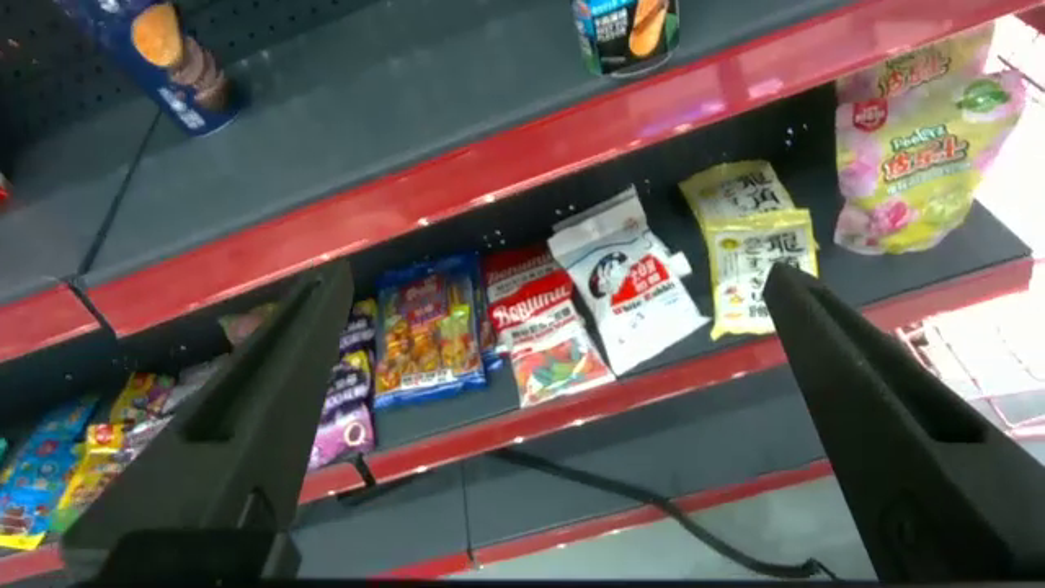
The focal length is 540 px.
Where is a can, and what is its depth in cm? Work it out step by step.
Pixel: (626, 26)
Opposite edges: (580, 38), (678, 38)
Size in pixels = 678 - 580 = 98 px
Physical size: about 6.1 cm
Depth = focal length * physical size / size in pixels = 540 * 6.1 / 98 = 33.6 cm
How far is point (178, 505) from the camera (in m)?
0.069
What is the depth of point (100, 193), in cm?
48.5
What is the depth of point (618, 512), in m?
0.965
